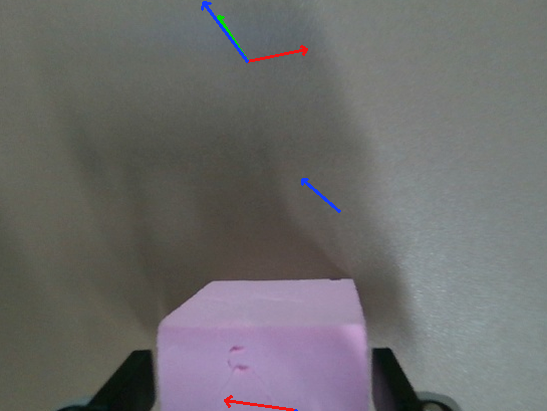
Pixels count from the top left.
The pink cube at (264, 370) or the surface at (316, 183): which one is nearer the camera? The pink cube at (264, 370).
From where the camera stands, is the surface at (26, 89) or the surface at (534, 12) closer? The surface at (534, 12).
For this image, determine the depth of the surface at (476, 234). 157 mm.
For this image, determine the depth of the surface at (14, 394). 190 mm.
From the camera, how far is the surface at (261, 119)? 168 mm.
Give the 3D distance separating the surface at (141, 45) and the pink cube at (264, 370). 145 mm.
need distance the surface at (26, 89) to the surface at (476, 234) 210 mm.
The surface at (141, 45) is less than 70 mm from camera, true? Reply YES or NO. NO.
